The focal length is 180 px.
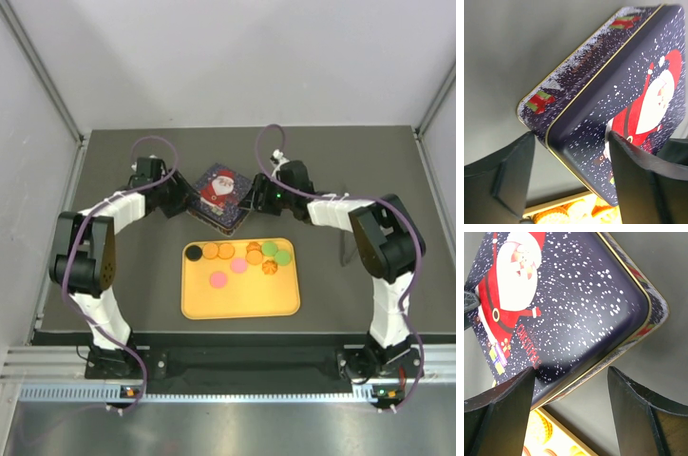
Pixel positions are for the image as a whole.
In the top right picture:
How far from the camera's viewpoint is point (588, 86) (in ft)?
0.425

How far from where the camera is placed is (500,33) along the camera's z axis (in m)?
0.133

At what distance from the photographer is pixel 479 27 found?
0.404 ft

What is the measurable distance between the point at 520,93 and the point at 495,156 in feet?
0.254

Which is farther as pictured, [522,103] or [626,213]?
[522,103]

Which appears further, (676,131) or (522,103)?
(676,131)

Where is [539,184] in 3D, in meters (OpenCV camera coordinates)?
(-0.043, 0.085, 0.211)

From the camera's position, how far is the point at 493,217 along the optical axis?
7.5cm

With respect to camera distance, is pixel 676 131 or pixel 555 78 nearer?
pixel 555 78

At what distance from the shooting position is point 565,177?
0.237 m

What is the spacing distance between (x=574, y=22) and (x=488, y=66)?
88 millimetres

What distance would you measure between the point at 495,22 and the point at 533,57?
0.126ft

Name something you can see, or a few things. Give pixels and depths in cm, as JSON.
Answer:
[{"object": "lid", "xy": [637, 116], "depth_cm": 16.5}]

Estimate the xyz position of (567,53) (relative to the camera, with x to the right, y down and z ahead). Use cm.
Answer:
(-0.8, -5.7, 17.5)

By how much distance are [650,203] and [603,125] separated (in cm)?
7.1

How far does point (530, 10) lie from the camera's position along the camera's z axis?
0.463 feet

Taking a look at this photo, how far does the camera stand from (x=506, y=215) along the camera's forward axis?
0.086 meters

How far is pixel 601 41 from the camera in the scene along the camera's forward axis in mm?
158
